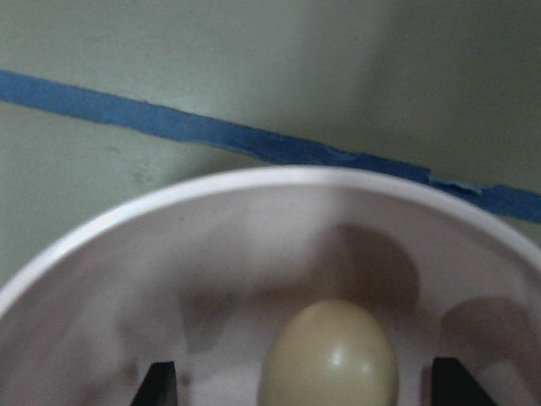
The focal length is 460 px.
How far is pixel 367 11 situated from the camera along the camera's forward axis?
14.3cm

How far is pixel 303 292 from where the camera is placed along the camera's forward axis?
6.19 inches

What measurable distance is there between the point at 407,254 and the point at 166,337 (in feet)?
0.287

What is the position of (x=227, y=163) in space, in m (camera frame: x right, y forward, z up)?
(-0.014, 0.154, 0.013)

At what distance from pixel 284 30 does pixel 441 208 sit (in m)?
0.077

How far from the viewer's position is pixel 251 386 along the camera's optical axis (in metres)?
0.164

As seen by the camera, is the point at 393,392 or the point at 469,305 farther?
the point at 469,305

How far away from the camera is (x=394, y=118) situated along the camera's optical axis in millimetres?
150

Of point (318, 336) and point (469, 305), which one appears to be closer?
point (318, 336)

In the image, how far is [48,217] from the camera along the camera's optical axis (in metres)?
0.158

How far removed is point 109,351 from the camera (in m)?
0.154

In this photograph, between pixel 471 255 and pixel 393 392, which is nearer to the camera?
pixel 393 392

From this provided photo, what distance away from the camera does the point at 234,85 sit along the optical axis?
0.486 ft

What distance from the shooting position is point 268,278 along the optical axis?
6.11 inches

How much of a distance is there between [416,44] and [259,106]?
0.053 metres

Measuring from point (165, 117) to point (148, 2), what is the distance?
3.5cm

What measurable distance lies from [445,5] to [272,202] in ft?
0.264

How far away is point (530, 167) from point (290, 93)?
84 mm

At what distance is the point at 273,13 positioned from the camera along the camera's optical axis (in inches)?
5.64

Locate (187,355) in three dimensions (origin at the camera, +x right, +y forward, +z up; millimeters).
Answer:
(-30, 162, -54)

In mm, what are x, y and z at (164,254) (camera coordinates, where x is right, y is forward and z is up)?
(-35, 150, -17)
